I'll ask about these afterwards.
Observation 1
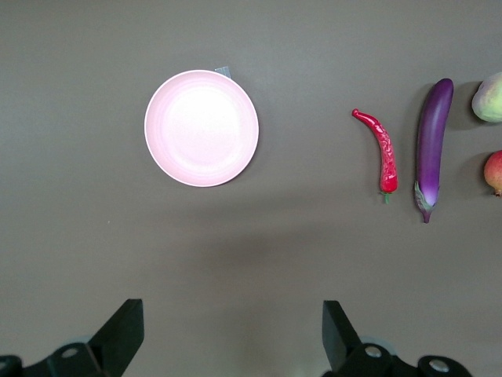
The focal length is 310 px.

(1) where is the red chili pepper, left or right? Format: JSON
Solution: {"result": "right"}
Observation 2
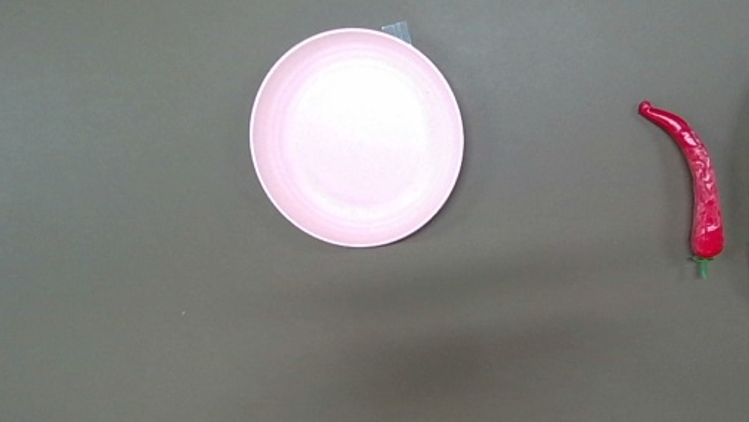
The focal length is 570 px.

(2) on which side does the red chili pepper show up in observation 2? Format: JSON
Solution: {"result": "right"}
